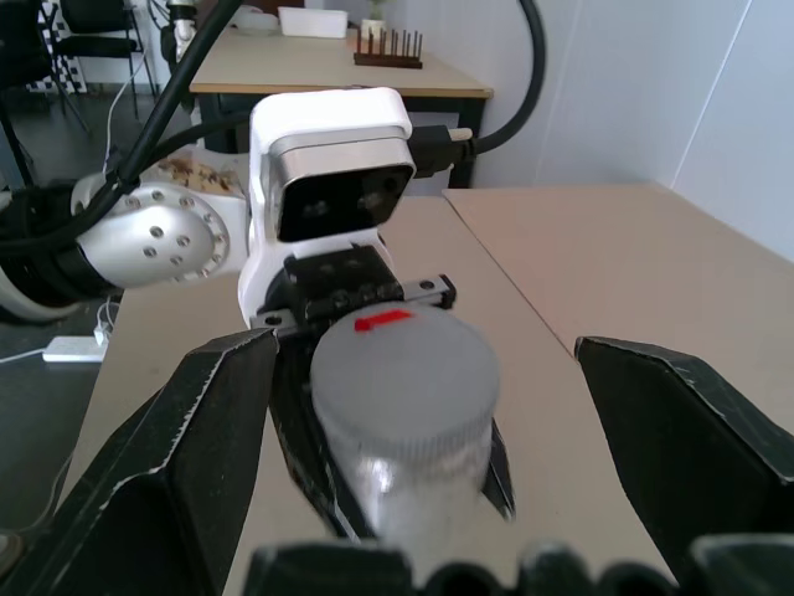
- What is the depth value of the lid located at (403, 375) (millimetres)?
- About 121 millimetres from the camera.
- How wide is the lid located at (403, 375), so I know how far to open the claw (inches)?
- The lid located at (403, 375): about 1.8 inches.
